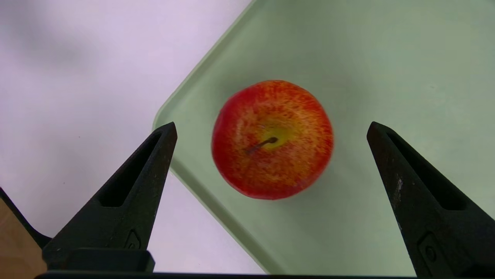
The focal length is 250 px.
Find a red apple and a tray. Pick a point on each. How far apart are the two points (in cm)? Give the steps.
Red apple: pixel (272, 140), depth ≈ 14.4 cm
Tray: pixel (391, 58), depth ≈ 18.9 cm
Difference in the image plane ≈ 11.3 cm
Depth difference = 18.9 − 14.4 = 4.5 cm
Total distance = √(difference in the image plane² + depth difference²) = √(11.3² + 4.5²) = 12.2 cm
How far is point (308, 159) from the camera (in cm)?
13.8
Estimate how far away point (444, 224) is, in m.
0.067
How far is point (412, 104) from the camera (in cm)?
18.7
